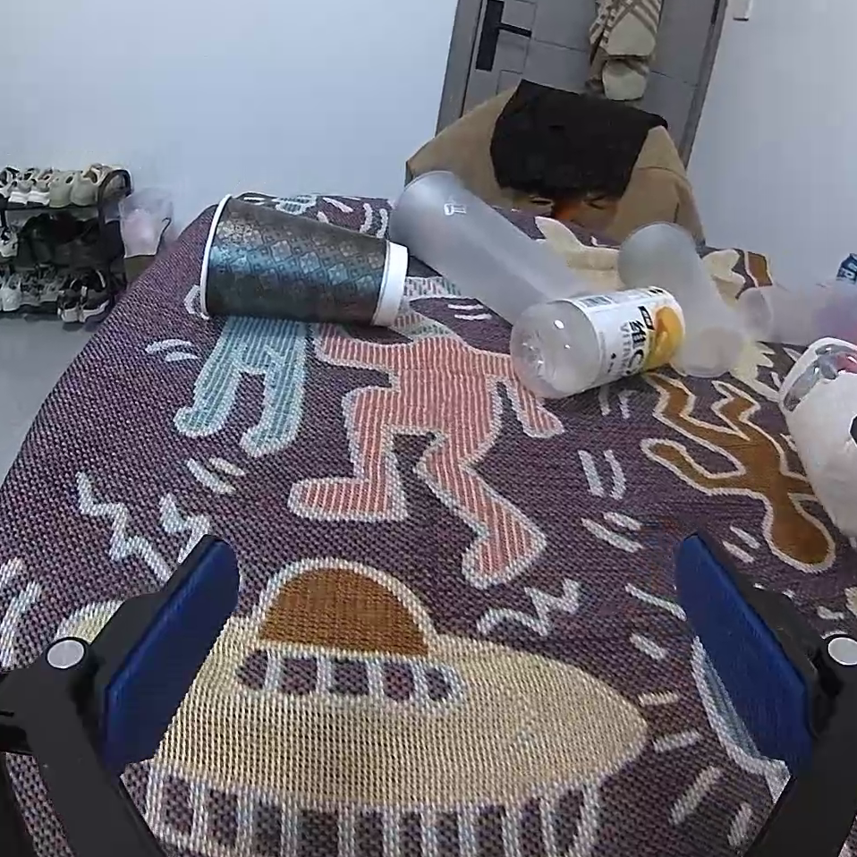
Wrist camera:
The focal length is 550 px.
Set the gripper width for the dark patterned cup: how wide is it in inches?

2.8 in

Which is the closer of the two, the dark patterned cup or the dark garment seen at (555, 144)?

the dark patterned cup

